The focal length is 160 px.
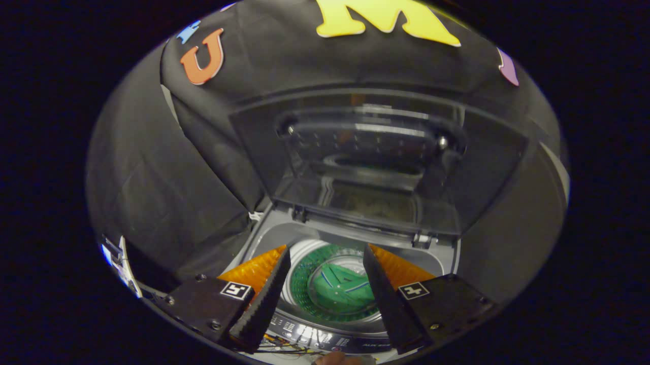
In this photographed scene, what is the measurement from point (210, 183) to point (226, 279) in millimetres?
965

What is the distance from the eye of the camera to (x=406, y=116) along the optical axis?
0.12 metres

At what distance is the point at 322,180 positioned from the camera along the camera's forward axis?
23.1 cm

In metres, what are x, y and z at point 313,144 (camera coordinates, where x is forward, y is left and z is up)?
(0.184, 0.019, 0.053)

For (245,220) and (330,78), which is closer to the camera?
(330,78)

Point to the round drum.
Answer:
[299, 276]

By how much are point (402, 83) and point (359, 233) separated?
42.5 cm

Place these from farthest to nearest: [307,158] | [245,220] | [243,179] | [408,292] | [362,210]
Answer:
1. [245,220]
2. [243,179]
3. [362,210]
4. [307,158]
5. [408,292]

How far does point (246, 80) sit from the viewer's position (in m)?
0.40

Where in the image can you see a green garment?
(343, 291)

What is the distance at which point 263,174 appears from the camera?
26.7 cm

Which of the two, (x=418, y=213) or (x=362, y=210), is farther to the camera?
(x=362, y=210)

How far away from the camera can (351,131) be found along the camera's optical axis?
0.15 metres

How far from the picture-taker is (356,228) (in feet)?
0.85

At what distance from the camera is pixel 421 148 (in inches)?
5.48

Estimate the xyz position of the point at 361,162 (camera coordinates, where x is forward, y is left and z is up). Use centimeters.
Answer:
(18.1, -3.6, 2.8)

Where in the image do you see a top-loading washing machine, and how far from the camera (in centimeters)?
[447,255], 18.7 centimeters

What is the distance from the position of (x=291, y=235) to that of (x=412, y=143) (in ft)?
0.90

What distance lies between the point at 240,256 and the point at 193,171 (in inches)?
31.26

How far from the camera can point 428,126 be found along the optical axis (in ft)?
0.40
